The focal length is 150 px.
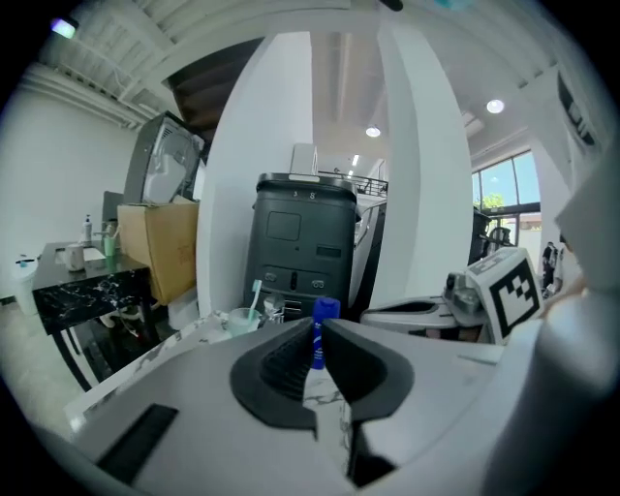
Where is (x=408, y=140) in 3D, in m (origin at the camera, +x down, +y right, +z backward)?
(-0.337, 0.305, -0.352)

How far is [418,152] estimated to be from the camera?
0.989ft

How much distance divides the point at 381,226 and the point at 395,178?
379 mm

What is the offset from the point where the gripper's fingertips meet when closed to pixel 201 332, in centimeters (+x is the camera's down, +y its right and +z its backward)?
(17.1, -29.6, -18.7)

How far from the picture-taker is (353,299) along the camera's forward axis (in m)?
0.951

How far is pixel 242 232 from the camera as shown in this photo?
0.877 metres

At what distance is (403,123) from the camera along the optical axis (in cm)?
36.8

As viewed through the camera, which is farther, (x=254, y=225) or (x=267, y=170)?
(x=267, y=170)

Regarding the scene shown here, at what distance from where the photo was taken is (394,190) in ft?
1.539

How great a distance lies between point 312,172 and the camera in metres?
1.677

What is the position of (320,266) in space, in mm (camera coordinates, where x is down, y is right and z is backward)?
(90, 37, -664)

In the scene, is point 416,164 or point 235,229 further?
point 235,229

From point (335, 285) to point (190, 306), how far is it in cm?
100.8

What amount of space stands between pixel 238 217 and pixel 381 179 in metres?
6.120

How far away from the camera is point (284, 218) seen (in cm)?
65.4

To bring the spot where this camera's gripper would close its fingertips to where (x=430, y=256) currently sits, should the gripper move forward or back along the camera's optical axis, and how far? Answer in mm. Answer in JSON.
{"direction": "forward", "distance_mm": 206}

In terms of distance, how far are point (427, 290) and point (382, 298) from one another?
0.176 m

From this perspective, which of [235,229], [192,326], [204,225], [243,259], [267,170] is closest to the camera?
[192,326]

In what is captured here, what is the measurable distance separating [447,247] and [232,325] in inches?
22.86

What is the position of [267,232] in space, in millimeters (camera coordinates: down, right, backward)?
(-72, -207, -665)

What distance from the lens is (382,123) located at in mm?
3773

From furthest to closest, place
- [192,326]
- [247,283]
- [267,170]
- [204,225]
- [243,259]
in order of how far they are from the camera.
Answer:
[267,170]
[243,259]
[247,283]
[204,225]
[192,326]

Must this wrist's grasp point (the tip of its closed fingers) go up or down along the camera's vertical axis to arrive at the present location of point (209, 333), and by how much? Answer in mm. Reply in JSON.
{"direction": "down", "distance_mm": 183}

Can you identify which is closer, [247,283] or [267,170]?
[247,283]

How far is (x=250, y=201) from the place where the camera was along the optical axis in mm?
909

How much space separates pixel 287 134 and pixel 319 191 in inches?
46.76

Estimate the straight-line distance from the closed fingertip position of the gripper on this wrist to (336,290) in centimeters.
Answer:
60.1
